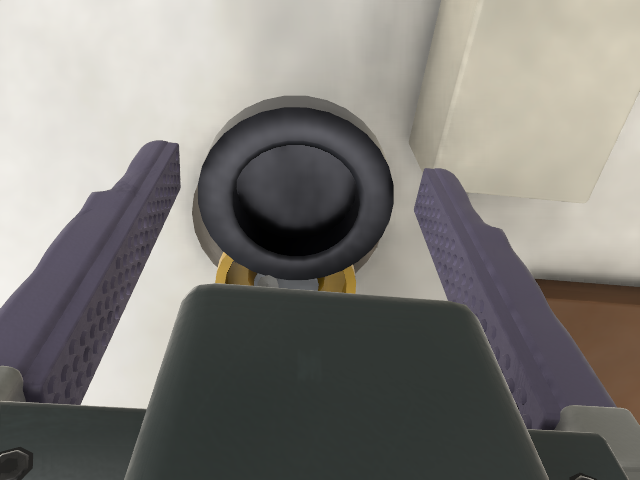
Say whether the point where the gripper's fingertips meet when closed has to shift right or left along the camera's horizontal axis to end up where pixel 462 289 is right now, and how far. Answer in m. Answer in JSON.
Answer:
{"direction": "right", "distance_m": 0.042}

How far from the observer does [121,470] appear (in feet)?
0.180

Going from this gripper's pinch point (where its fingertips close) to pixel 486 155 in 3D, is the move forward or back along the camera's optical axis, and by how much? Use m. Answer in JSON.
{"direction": "forward", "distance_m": 0.028}

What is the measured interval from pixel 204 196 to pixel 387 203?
0.063 m

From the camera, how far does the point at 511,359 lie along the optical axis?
0.314 feet

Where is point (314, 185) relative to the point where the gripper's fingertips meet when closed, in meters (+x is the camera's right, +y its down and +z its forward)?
(0.004, 0.001, 0.013)

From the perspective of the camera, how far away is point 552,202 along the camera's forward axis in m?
0.266

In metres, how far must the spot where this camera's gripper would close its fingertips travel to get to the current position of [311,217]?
0.024

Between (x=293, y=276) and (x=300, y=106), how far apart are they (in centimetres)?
6.6

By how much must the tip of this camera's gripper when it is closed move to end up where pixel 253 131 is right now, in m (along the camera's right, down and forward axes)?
(-0.015, -0.013, -0.012)

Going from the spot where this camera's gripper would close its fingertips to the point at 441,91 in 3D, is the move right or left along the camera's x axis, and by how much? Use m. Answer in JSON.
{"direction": "right", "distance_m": 0.055}

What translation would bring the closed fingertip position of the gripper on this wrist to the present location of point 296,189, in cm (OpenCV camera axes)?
(-0.2, 0.3, 1.4)

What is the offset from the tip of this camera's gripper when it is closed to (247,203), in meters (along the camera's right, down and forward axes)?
(-0.021, 0.008, 0.017)

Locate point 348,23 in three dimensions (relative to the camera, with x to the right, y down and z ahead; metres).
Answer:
(0.012, -0.094, 0.214)

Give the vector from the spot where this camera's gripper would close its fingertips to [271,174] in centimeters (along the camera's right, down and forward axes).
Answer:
(-1.1, -0.3, 1.0)

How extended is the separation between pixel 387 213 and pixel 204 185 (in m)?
0.064

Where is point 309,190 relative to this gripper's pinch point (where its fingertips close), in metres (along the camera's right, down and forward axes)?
(0.002, 0.003, 0.014)

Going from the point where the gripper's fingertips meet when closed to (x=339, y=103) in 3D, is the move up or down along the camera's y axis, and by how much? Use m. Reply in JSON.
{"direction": "up", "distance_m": 0.044}

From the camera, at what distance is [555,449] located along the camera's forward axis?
0.064 m

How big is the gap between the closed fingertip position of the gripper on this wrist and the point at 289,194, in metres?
0.017
